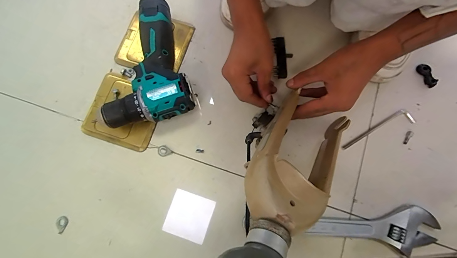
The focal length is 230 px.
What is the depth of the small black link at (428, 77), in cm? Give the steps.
Endpoints: (419, 64), (434, 86)
True span ≈ 4.8 cm
Span in pixels = √((434 − 419)² + (86 − 64)²) = 27 px
Depth = focal length × true span ÷ span in pixels = 230 × 4.8 ÷ 27 = 40.9 cm
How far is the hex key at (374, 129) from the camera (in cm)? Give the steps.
Endpoints: (341, 147), (414, 119)
True span ≈ 13.5 cm
Span in pixels = √((414 − 341)² + (147 − 119)²) = 78 px
Depth = focal length × true span ÷ span in pixels = 230 × 13.5 ÷ 78 = 39.8 cm
